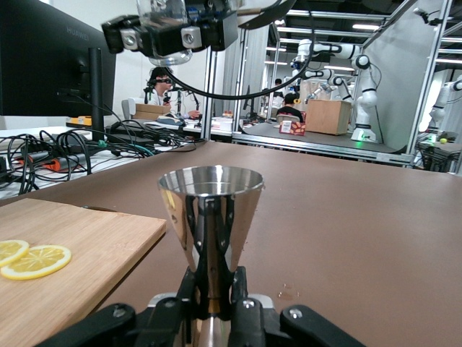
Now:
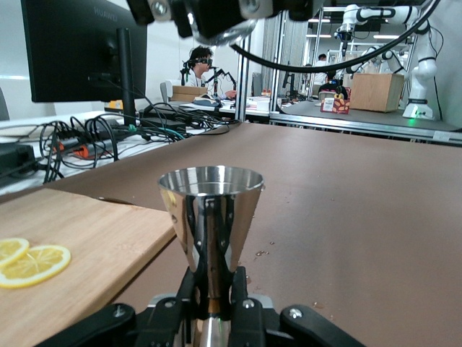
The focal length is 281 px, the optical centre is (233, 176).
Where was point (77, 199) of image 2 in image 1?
[62, 207]
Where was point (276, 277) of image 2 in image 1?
[252, 267]
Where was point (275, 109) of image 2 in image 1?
[237, 129]
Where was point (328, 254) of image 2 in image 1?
[293, 249]
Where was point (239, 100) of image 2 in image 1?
[205, 120]
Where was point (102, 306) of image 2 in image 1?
[106, 293]
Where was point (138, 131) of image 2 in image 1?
[108, 147]
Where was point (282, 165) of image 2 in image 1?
hidden
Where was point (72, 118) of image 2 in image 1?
[42, 131]
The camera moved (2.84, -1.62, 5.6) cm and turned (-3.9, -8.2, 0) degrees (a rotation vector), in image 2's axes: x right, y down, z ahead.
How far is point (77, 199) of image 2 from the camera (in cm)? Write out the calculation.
Same point in image 1: (62, 207)
Lens distortion: small
Without the rotation = (62, 207) rotated by (3.9, 8.2, 0) degrees = (114, 186)
Shift in x = 114 - 77 = 37 px
Pixels from centre = 114 - 233 = -119 px
Depth = (focal length * move right - pixels from centre * move ahead) / shift = (281 * 2.84 - (-119) * 5.6) / 37 = (798.04 - (-666.4)) / 37 = 1464.44 / 37 = 39.6 cm
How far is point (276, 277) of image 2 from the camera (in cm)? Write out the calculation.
Same point in image 1: (252, 267)
Lens distortion: small
Without the rotation = (252, 267) rotated by (3.9, 8.2, 0) degrees = (292, 248)
Shift in y = 248 - 277 = -29 px
Pixels from centre = 248 - 176 = 72 px
Depth = (focal length * move down - pixels from centre * move ahead) / shift = (281 * (-1.62) - 72 * 5.6) / (-29) = (-455.22 - 403.2) / (-29) = -858.42 / (-29) = 29.6 cm
